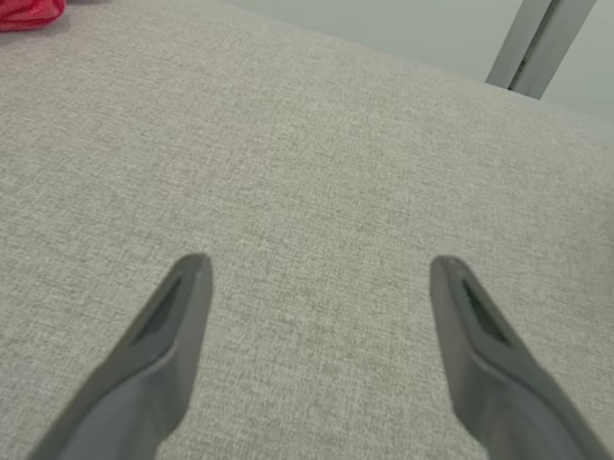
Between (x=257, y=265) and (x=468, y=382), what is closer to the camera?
(x=468, y=382)

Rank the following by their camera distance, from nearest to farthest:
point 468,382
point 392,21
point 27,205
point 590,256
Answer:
1. point 468,382
2. point 27,205
3. point 590,256
4. point 392,21

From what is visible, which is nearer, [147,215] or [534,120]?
[147,215]

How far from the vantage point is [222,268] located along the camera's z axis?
0.203 meters

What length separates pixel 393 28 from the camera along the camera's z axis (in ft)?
2.247

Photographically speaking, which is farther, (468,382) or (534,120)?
(534,120)

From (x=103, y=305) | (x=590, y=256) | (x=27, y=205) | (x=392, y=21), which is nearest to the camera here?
(x=103, y=305)

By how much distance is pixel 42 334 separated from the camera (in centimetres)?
17.1

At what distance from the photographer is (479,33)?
671 millimetres

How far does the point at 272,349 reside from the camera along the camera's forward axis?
0.601 feet

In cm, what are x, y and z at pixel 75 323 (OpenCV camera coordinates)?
(-7.6, 3.1, 17.5)

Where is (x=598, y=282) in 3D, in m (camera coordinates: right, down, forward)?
(0.132, 0.024, 0.243)

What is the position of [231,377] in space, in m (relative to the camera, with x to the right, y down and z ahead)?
(-0.024, 0.048, 0.173)

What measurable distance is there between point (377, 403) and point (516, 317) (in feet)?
0.249

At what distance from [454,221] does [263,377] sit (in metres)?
0.125

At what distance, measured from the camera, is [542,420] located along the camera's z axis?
0.227 ft

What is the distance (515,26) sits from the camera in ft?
2.176

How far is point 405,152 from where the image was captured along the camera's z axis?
28.9cm

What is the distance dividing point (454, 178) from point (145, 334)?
0.735 ft

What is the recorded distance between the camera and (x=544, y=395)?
0.237ft

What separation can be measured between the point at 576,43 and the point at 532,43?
0.169 feet

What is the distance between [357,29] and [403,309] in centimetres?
56.3

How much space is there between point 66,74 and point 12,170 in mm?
84
